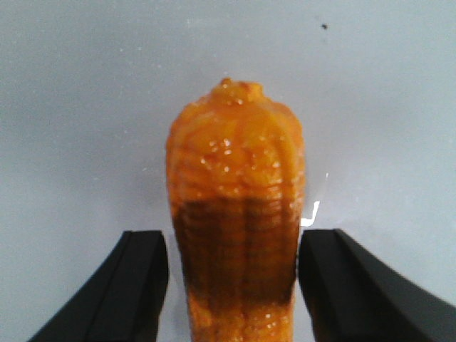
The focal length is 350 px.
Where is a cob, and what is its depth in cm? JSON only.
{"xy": [235, 144], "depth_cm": 9.0}
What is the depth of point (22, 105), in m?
0.132
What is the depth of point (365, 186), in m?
0.138
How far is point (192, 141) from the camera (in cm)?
9.2
